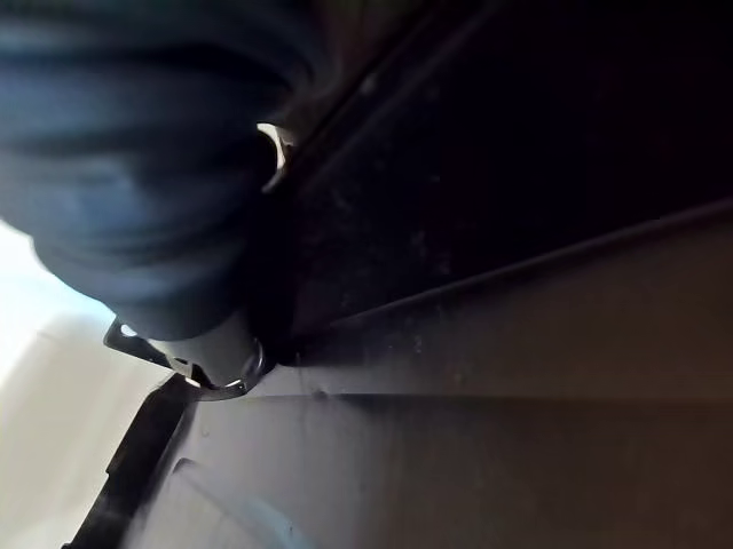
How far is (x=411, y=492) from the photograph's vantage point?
0.065 meters

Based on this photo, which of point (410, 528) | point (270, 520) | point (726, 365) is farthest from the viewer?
point (270, 520)

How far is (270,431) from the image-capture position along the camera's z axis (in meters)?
0.107

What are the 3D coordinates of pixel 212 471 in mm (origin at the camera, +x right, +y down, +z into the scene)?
(-52, 68, 138)

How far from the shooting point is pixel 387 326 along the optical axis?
8.1cm

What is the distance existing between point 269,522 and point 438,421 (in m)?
0.063

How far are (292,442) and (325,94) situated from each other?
0.084 m

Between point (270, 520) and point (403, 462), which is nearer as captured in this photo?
point (403, 462)

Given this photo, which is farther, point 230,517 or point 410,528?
point 230,517

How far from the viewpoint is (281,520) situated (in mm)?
94

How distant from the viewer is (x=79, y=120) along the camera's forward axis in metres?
0.049

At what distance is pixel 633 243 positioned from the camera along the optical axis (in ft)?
0.159

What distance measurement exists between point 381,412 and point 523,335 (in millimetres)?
34

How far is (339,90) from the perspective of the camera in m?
0.070

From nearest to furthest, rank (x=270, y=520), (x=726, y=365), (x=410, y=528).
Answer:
(x=726, y=365), (x=410, y=528), (x=270, y=520)

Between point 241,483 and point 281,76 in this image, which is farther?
point 241,483

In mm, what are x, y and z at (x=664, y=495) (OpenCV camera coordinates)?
(34, 22, 38)

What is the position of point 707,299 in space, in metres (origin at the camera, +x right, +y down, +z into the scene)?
(0.041, 0.001, 0.041)

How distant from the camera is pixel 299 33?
5.3cm

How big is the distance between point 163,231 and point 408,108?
50mm

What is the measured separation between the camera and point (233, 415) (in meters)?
0.134

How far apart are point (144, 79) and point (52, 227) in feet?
0.106

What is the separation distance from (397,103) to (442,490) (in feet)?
0.226
